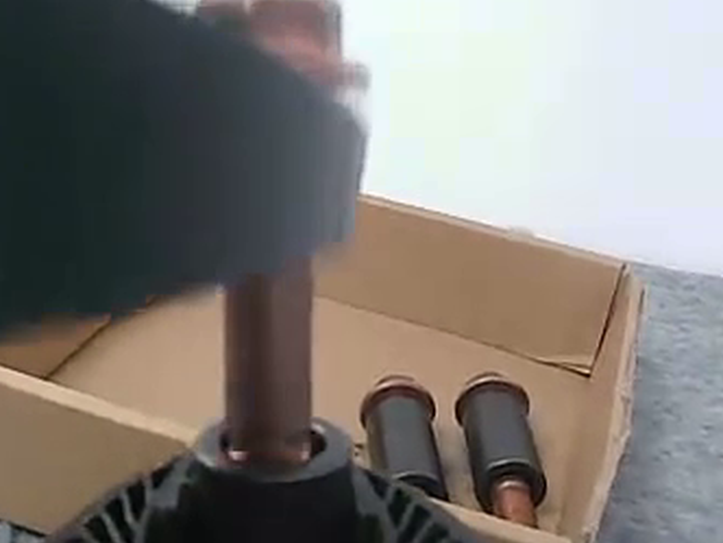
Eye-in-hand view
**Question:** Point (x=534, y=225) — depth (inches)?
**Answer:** 16.7 in

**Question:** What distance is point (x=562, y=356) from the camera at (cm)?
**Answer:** 32.7 cm

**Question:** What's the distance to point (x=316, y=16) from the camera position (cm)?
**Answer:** 10.3 cm

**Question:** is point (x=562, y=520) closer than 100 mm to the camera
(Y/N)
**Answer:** N

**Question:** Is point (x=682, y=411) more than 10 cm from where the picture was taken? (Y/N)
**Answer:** Y

